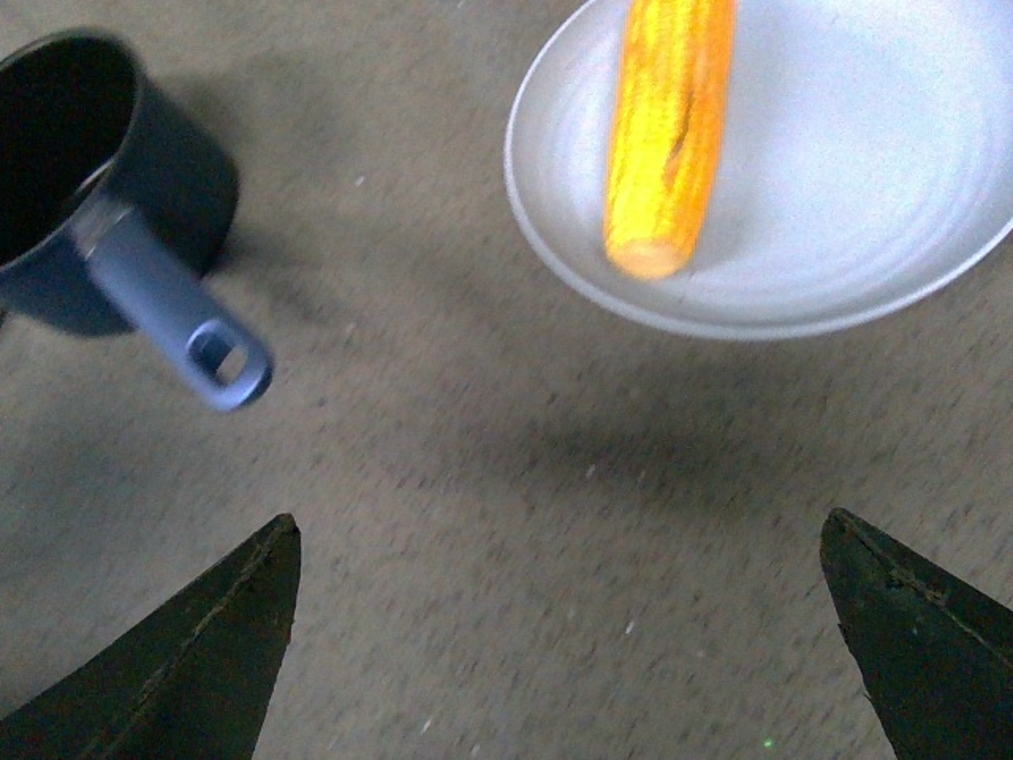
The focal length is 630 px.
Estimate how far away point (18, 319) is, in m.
0.41
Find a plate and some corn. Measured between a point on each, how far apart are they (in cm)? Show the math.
Plate: at (863, 189), depth ≈ 27.0 cm
Corn: at (676, 43), depth ≈ 26.8 cm
Difference across the image ≈ 10.2 cm
Depth difference = 27.0 - 26.8 = 0.2 cm
Straight-line distance = √(difference across the image² + depth difference²) = √(10.2² + 0.2²) = 10.2 cm
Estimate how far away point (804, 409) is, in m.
0.25
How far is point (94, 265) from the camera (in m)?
0.28
